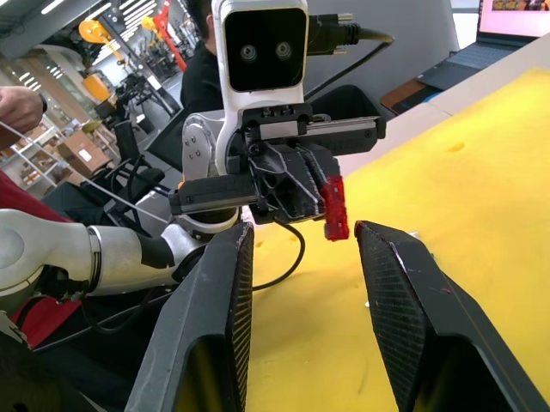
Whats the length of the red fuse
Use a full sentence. The length of the red fuse is about 2 cm.
